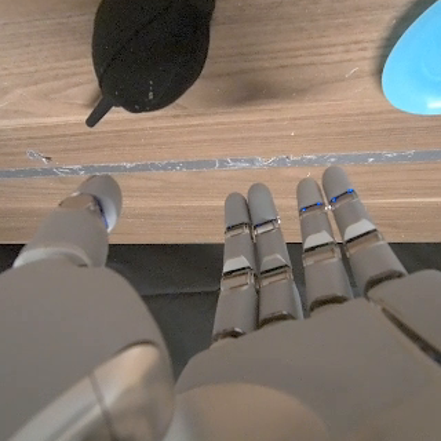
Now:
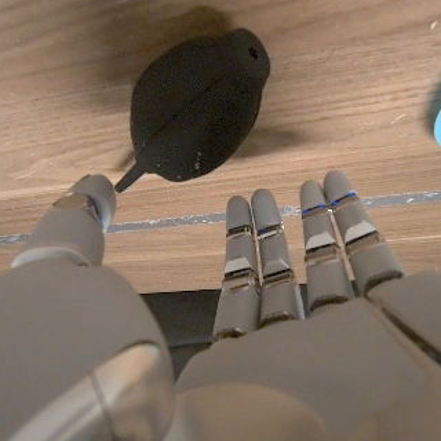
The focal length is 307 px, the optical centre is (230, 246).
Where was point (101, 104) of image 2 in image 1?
[69, 33]
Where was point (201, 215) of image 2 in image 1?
[175, 161]
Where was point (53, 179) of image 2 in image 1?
[28, 112]
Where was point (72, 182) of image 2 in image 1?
[47, 116]
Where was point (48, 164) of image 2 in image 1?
[22, 95]
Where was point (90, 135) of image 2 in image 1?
[60, 67]
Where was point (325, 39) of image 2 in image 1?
out of view
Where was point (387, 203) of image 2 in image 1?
[350, 161]
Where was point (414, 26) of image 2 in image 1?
out of view
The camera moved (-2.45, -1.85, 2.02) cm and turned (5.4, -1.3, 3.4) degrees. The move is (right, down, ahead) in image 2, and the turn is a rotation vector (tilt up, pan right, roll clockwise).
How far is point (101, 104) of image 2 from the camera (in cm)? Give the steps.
Match in image 1: (69, 33)
Lens distortion: small, but non-square pixels can throw off triangulation
Depth by eye: about 17.2 cm
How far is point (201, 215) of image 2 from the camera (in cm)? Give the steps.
Match in image 1: (175, 161)
Lens distortion: small, but non-square pixels can throw off triangulation
Depth by eye: about 29.6 cm
